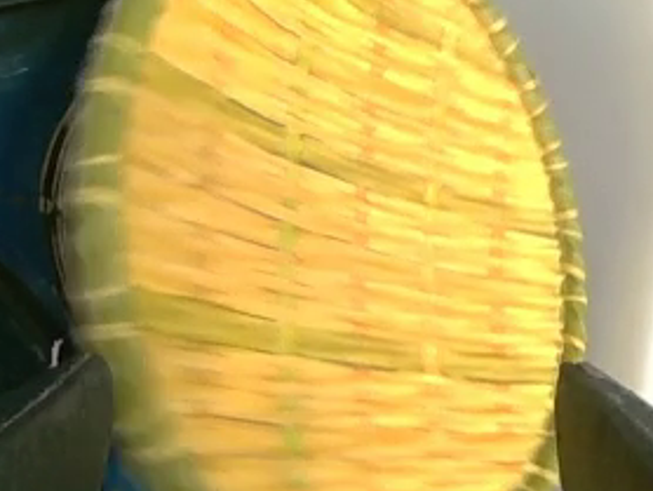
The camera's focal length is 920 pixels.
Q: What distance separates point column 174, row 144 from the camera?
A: Around 18.6cm.
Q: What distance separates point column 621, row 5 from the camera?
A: Around 29.0cm.
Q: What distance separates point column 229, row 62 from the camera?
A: Around 19.9cm.
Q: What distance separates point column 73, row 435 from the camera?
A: Around 13.2cm.
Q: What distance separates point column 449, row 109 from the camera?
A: Around 25.4cm.
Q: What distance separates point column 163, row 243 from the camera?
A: Around 18.3cm.
